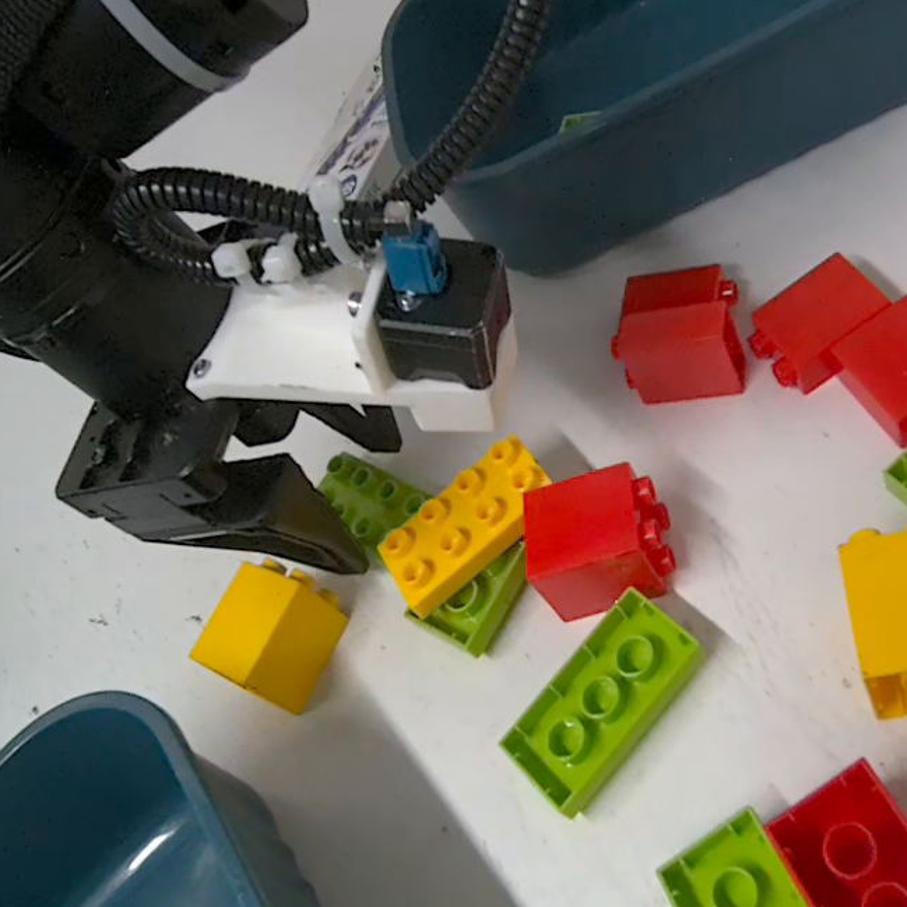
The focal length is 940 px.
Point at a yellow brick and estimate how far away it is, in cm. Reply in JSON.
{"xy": [269, 640], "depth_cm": 33.2}
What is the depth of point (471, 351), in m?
0.254
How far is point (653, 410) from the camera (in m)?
0.355
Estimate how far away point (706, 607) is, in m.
0.307
